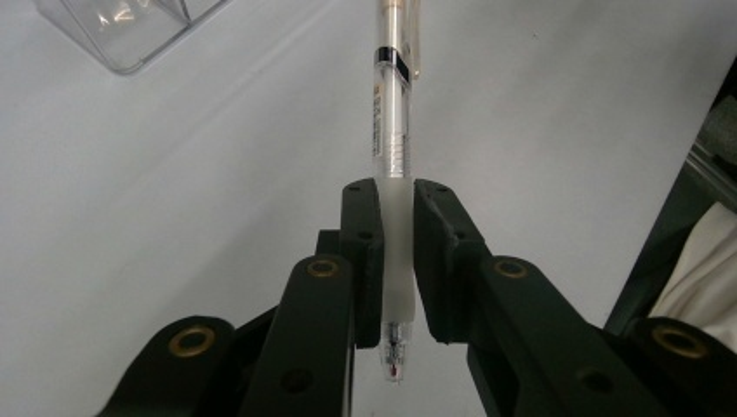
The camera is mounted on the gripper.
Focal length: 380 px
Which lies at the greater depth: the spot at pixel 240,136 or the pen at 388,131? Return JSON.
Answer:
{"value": "spot at pixel 240,136"}
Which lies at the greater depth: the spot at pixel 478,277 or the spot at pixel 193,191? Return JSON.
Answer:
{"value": "spot at pixel 193,191"}
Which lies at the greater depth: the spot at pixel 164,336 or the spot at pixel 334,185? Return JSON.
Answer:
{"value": "spot at pixel 334,185"}
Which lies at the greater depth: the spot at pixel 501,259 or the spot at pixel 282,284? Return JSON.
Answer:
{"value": "spot at pixel 282,284"}
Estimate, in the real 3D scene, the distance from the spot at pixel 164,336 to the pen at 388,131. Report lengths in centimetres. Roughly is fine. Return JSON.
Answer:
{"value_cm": 7}
